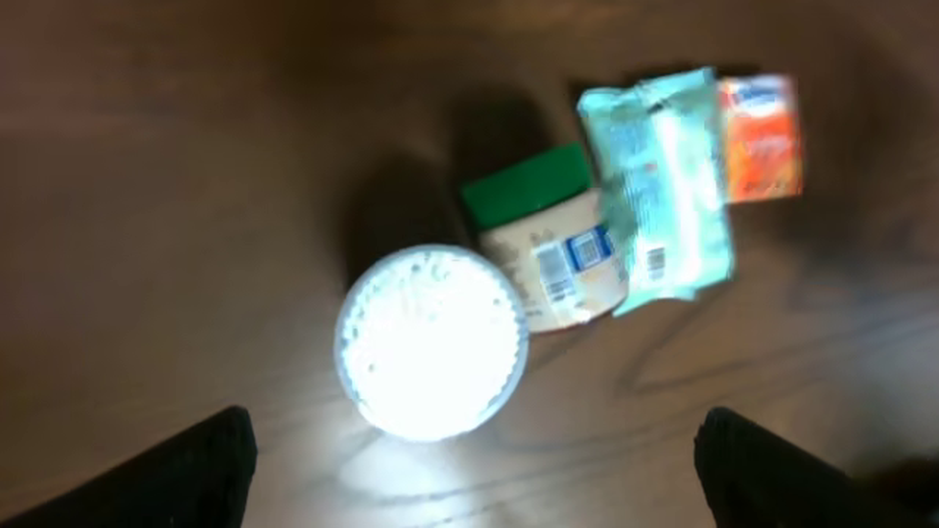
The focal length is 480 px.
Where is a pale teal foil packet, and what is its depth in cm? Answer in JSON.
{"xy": [656, 185], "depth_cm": 27.0}
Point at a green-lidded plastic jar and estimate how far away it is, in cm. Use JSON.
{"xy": [550, 241], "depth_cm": 21.9}
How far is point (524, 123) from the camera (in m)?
0.28
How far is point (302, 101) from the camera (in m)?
0.25
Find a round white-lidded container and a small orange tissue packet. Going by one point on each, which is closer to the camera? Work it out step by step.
Round white-lidded container: at (433, 342), depth ≈ 18.8 cm
Small orange tissue packet: at (760, 138), depth ≈ 27.6 cm
Depths: 18.8 < 27.6
Closer: round white-lidded container
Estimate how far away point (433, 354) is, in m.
0.19
